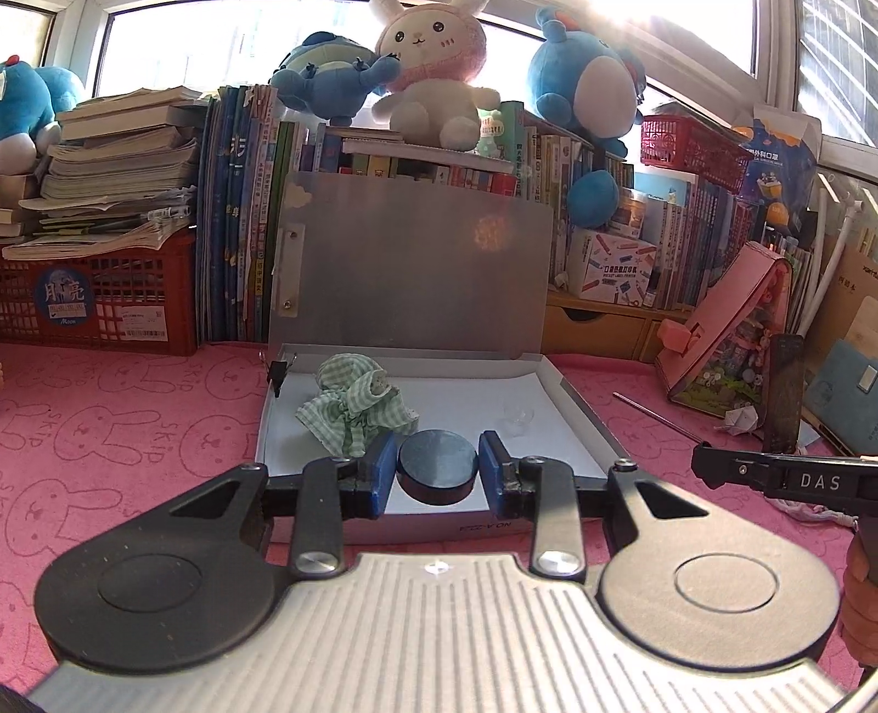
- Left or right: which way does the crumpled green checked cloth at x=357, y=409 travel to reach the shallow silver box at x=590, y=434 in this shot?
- right
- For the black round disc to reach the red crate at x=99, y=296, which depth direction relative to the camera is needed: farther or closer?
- farther
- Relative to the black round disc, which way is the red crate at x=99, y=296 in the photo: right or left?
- left
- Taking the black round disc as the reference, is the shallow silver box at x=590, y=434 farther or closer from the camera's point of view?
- farther
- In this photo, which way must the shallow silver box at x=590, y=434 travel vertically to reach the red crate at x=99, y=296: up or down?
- up
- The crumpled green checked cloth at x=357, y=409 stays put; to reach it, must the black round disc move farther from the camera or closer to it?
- farther
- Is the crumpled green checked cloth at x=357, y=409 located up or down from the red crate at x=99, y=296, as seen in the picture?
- down
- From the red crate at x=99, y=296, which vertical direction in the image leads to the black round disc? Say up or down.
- down
